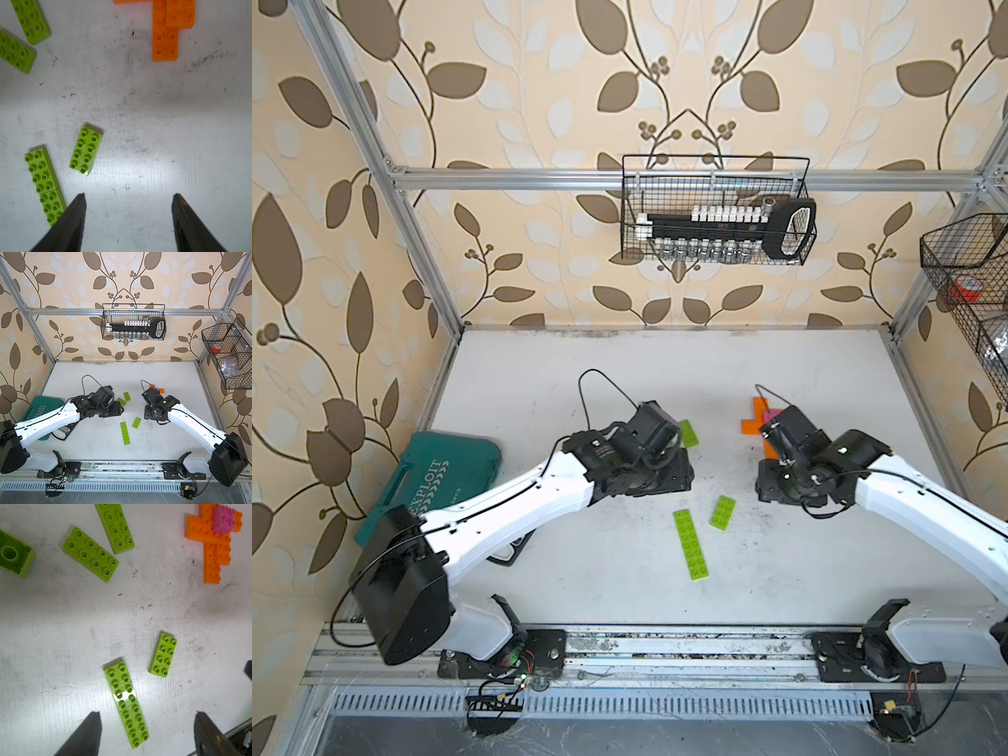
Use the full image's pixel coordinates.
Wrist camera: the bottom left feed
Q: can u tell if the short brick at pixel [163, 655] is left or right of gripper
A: right
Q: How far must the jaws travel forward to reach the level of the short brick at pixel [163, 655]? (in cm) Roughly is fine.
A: 15
